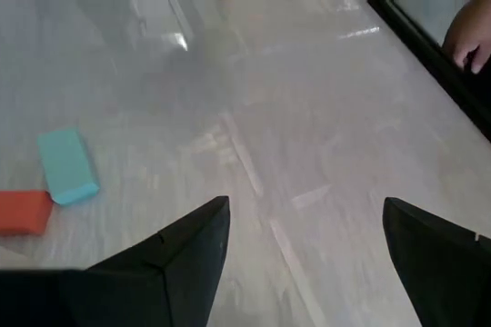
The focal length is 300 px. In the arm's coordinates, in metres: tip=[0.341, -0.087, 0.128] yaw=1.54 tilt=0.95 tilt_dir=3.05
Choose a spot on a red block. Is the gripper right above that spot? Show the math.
Red block: at (17, 208)
Going straight down, the gripper lands at: (274, 284)
Error right in the image ≈ -0.188 m
Error up in the image ≈ 0.042 m
Image right, in the arm's axes = (cos(yaw), sin(yaw)) = (cos(1.54), sin(1.54)) = (0.031, 1.000)
Image up, in the arm's axes = (-sin(yaw), cos(yaw)) = (-1.000, 0.031)
Move = error right × image right + error up × image up = -0.188 × (0.031, 1.000) + 0.042 × (-1.000, 0.031) = (-0.048, -0.187) m
New position = tip + move = (0.341, -0.087) + (-0.048, -0.187) = (0.293, -0.274) m
Distance to move = √((-0.048)² + (-0.187)²) = 0.193 m
Lined up (within 0.02 m)? 0.193 ≥ 0.02, so no
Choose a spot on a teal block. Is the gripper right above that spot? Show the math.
Teal block: at (70, 176)
Going straight down, the gripper lands at: (274, 284)
Error right in the image ≈ -0.161 m
Error up in the image ≈ 0.070 m
Image right, in the arm's axes = (cos(yaw), sin(yaw)) = (cos(1.54), sin(1.54)) = (0.031, 1.000)
Image up, in the arm's axes = (-sin(yaw), cos(yaw)) = (-1.000, 0.031)
Move = error right × image right + error up × image up = -0.161 × (0.031, 1.000) + 0.070 × (-1.000, 0.031) = (-0.075, -0.159) m
New position = tip + move = (0.341, -0.087) + (-0.075, -0.159) = (0.266, -0.246) m
Distance to move = √((-0.075)² + (-0.159)²) = 0.176 m
Lined up (within 0.02 m)? 0.176 ≥ 0.02, so no
